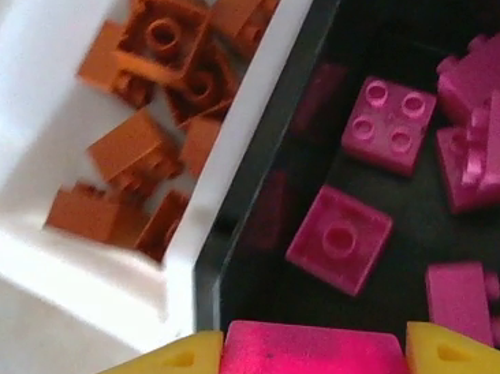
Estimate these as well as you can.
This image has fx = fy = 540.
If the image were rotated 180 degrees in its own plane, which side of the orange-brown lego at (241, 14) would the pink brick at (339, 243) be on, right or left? Left
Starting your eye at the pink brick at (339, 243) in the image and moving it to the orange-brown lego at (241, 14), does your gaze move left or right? Left
